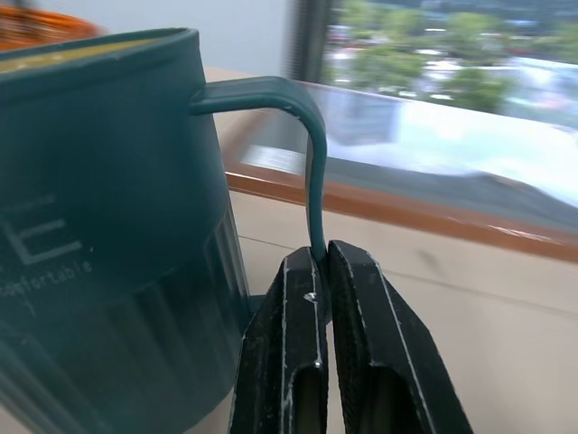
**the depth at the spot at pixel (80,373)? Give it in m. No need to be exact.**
approximately 0.08 m

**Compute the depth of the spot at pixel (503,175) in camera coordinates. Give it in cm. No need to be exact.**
approximately 29 cm

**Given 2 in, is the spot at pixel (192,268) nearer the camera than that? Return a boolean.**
false

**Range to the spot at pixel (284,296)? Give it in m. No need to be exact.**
approximately 0.07 m

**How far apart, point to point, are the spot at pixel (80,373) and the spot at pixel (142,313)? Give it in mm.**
approximately 21 mm

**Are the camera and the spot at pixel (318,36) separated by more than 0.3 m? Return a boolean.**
true

